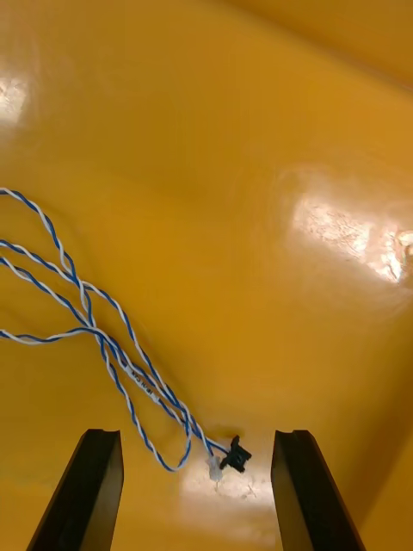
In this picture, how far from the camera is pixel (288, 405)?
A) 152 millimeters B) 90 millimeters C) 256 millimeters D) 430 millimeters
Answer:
A) 152 millimeters
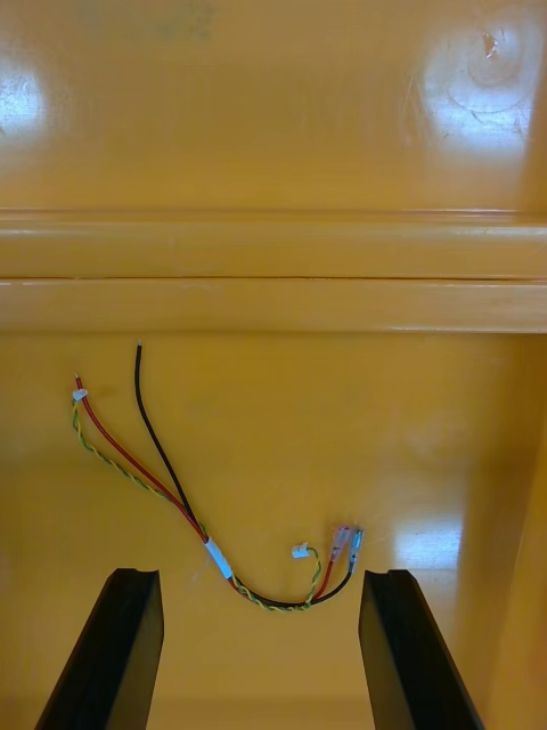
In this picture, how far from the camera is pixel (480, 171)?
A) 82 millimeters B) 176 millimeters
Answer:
B) 176 millimeters
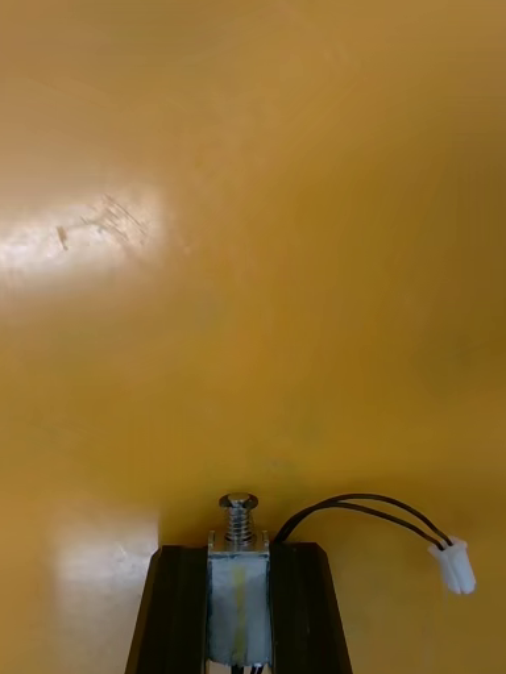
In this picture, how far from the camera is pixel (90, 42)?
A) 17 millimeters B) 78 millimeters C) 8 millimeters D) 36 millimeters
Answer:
B) 78 millimeters
